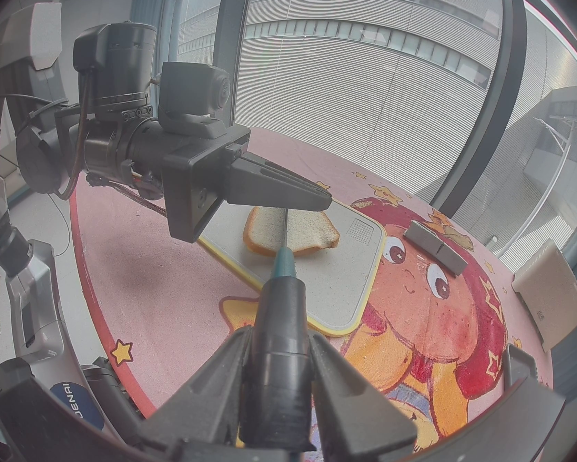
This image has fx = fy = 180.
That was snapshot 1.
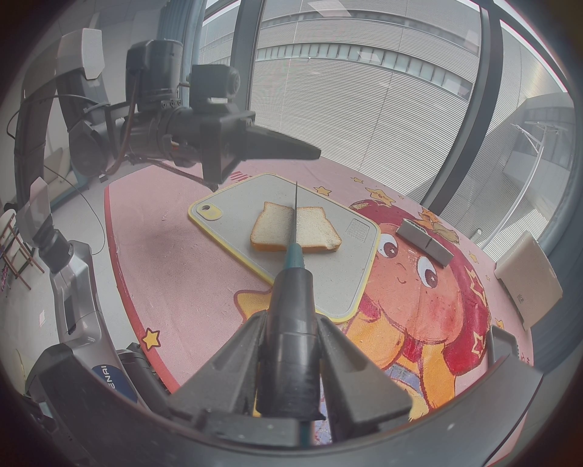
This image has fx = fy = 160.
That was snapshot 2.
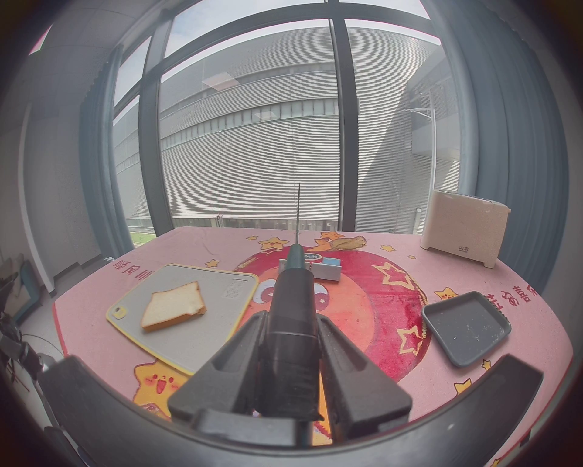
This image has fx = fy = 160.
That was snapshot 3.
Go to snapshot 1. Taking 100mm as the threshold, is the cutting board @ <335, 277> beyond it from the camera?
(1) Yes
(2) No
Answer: 1
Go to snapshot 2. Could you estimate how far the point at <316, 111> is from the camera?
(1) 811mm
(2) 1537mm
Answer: 1
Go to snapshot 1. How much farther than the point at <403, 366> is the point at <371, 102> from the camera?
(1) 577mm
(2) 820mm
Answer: 1
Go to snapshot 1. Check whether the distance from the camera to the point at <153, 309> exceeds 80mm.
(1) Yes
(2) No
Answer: 1
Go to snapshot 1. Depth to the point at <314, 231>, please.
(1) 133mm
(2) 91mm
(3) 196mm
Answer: 3
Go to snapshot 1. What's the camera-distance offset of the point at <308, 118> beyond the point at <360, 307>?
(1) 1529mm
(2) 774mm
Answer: 2
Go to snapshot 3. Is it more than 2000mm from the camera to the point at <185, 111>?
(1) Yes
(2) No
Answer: 2
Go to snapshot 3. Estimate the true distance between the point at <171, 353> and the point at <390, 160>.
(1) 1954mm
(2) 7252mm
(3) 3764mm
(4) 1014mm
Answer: 4
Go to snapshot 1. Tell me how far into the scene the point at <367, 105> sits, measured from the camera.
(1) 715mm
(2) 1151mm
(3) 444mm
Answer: 1
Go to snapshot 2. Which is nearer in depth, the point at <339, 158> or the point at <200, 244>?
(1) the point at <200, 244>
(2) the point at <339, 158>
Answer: 1
